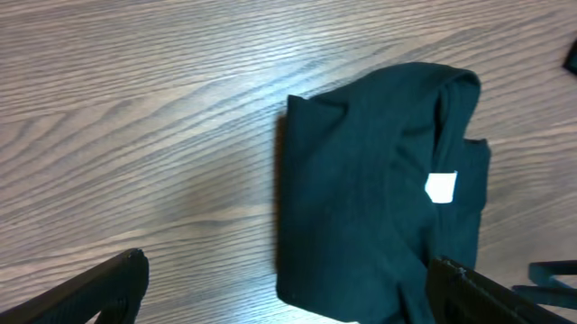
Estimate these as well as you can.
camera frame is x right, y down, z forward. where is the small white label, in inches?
5.2, 0.8, 10.1
